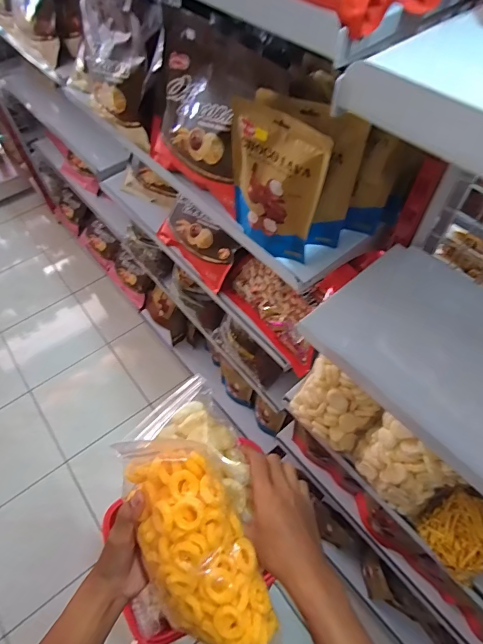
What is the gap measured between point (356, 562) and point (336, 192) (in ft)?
4.228

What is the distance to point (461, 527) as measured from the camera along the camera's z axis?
2.089ft

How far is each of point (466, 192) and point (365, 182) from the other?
0.694 feet

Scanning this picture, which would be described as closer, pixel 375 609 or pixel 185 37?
pixel 185 37

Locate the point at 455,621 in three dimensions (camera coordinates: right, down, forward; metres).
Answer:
(0.497, 0.695, 0.915)

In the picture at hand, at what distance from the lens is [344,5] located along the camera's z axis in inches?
13.56

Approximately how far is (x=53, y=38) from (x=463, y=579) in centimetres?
159.5

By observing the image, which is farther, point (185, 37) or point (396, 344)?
point (396, 344)

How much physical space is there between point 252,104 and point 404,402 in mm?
850

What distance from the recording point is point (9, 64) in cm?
183.7

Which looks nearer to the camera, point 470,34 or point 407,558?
point 470,34

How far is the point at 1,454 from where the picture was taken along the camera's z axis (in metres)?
1.710

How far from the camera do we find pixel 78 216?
90.62 inches

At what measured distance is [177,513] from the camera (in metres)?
0.414

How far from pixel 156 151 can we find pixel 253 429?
1159 millimetres

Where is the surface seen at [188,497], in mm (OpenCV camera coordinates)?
(-57, 188, 419)

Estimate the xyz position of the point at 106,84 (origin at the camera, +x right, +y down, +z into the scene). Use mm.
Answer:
(-288, -508, 838)

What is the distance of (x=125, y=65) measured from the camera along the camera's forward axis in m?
0.779

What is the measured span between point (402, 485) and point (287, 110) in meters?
0.617

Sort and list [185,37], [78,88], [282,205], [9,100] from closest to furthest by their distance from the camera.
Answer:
1. [282,205]
2. [185,37]
3. [78,88]
4. [9,100]

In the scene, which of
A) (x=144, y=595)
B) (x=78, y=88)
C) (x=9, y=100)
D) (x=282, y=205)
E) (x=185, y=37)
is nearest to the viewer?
(x=282, y=205)

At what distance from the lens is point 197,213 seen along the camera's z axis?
1023 mm

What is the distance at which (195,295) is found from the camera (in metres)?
1.283
